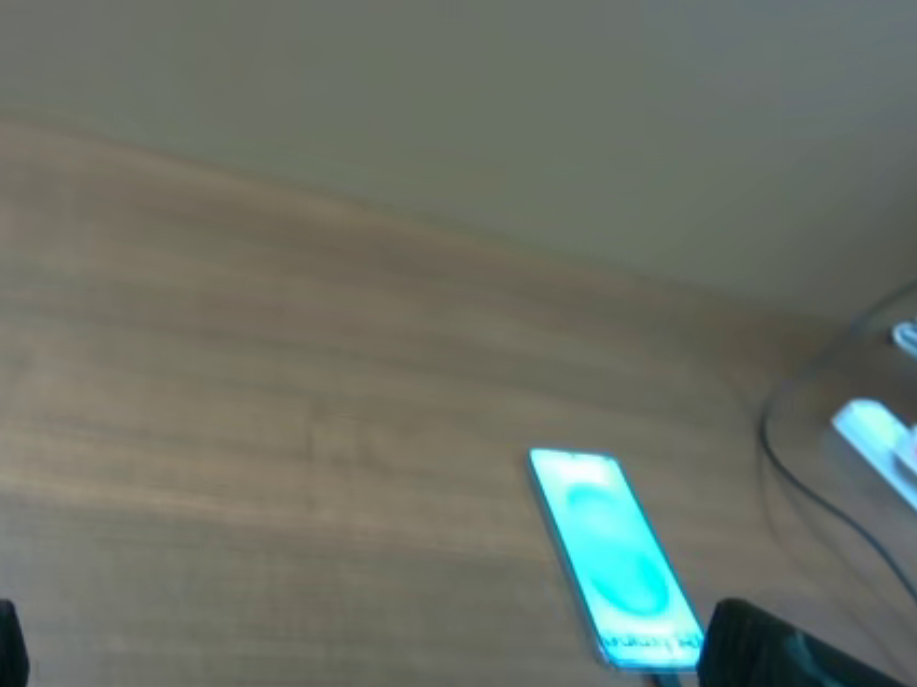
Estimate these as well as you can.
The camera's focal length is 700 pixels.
Is the phone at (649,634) right of the gripper or left of it?
It's right for the phone.

In the approach direction, what's the distance between the fingertips and the phone? A rough figure will do.
203 millimetres.

